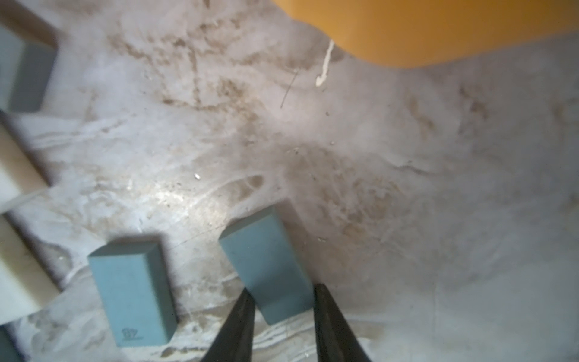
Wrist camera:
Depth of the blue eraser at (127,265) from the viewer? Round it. I'd estimate 8 centimetres.
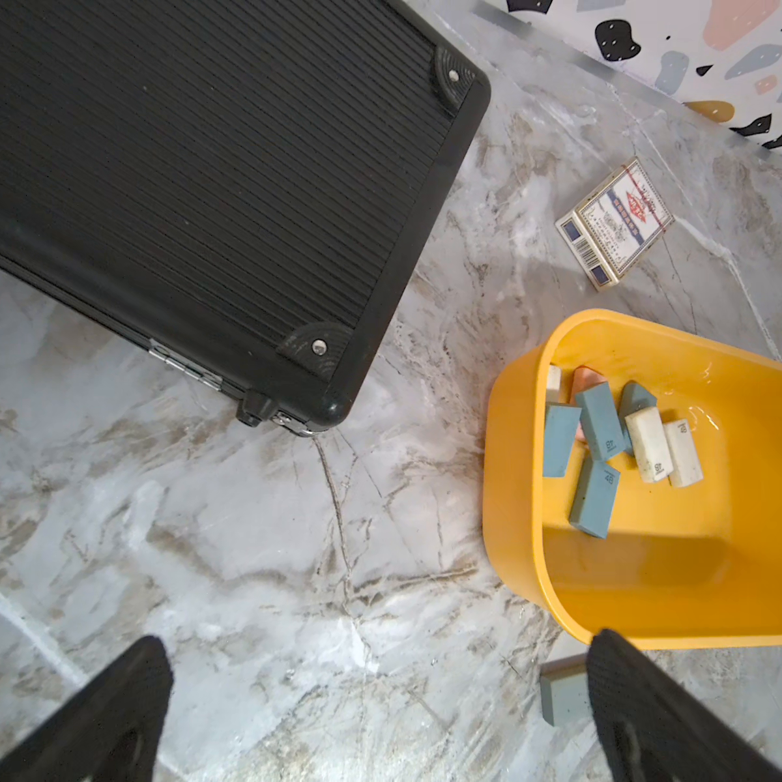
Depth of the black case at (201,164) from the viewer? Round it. I'd estimate 18 centimetres.
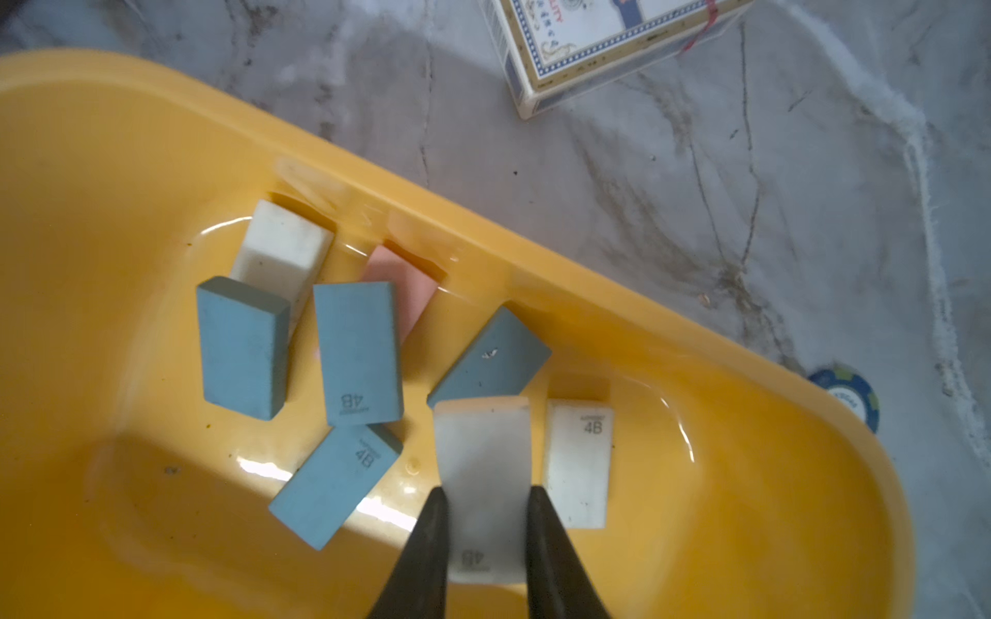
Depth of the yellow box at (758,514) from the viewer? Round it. I'd estimate 12 centimetres.
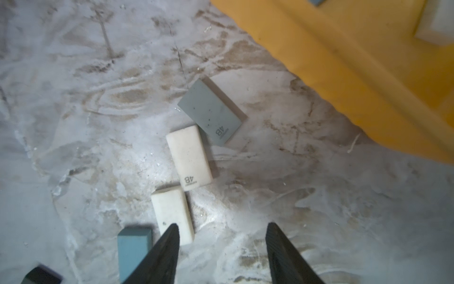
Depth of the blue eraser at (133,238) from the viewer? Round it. I'd estimate 13 centimetres.
